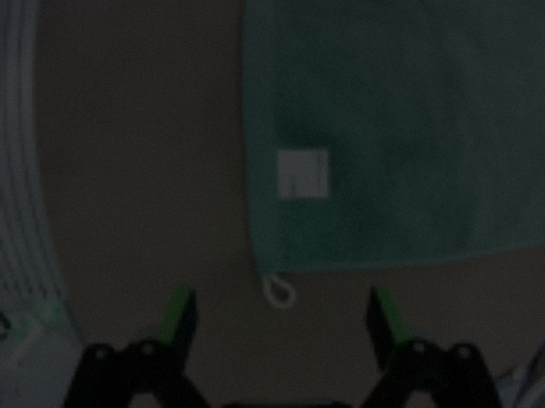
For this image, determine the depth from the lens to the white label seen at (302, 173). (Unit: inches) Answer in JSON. {"estimate_in": 7.3}
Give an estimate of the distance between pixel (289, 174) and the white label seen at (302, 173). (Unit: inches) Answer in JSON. {"estimate_in": 0.3}
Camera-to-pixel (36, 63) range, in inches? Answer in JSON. {"estimate_in": 5.6}
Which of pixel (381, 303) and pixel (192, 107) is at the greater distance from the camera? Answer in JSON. {"estimate": "pixel (192, 107)"}
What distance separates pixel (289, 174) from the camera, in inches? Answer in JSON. {"estimate_in": 7.3}
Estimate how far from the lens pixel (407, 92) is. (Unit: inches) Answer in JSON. {"estimate_in": 6.8}
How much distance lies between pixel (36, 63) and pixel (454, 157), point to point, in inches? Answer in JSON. {"estimate_in": 11.6}
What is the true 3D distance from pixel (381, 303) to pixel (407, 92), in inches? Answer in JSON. {"estimate_in": 5.3}
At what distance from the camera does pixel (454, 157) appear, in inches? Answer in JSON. {"estimate_in": 7.5}
